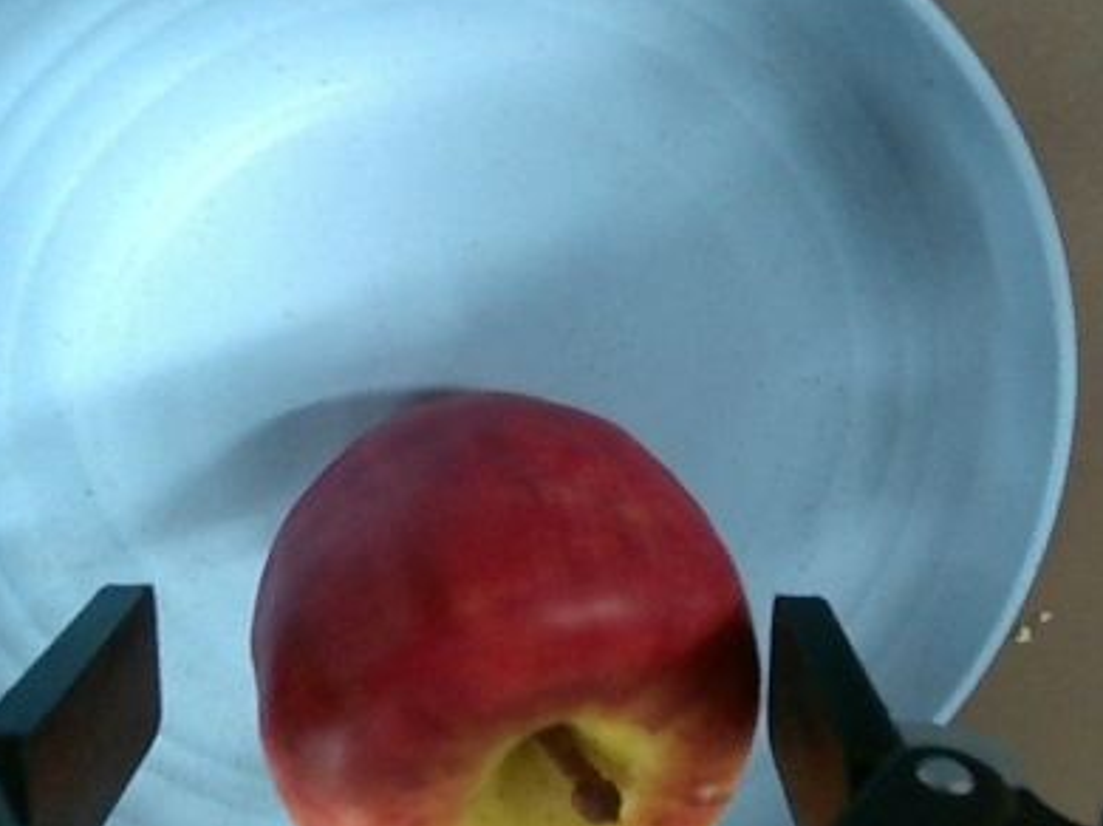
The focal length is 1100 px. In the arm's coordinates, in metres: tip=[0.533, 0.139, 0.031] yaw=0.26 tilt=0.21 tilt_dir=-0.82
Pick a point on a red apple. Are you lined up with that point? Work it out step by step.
Red apple: at (504, 646)
Where the gripper would land: (466, 664)
Gap right in the image ≈ 0.005 m
Gap up in the image ≈ 0.022 m
Image right, in the arm's axes = (cos(yaw), sin(yaw)) = (cos(0.26), sin(0.26)) = (0.966, 0.257)
Image up, in the arm's axes = (-sin(yaw), cos(yaw)) = (-0.257, 0.966)
Move = gap right × image right + gap up × image up = 0.005 × (0.966, 0.257) + 0.022 × (-0.257, 0.966) = (-0.001, 0.023) m
Goal = tip + move = (0.533, 0.139) + (-0.001, 0.023) = (0.532, 0.162) m
Distance to move = √((-0.001)² + 0.023²) = 0.023 m
Lined up (within 0.02 m)? 0.023 ≥ 0.02, so no
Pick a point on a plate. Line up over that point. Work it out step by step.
Plate: at (352, 108)
Where the gripper would land: (466, 664)
Gap right in the image ≈ -0.013 m
Gap up in the image ≈ 0.080 m
Image right, in the arm's axes = (cos(yaw), sin(yaw)) = (cos(0.26), sin(0.26)) = (0.966, 0.257)
Image up, in the arm's axes = (-sin(yaw), cos(yaw)) = (-0.257, 0.966)
Move = gap right × image right + gap up × image up = -0.013 × (0.966, 0.257) + 0.080 × (-0.257, 0.966) = (-0.033, 0.074) m
Goal = tip + move = (0.533, 0.139) + (-0.033, 0.074) = (0.500, 0.213) m
Distance to move = √((-0.033)² + 0.074²) = 0.081 m
Lined up before the move (within 0.02 m)? 0.081 ≥ 0.02, so no
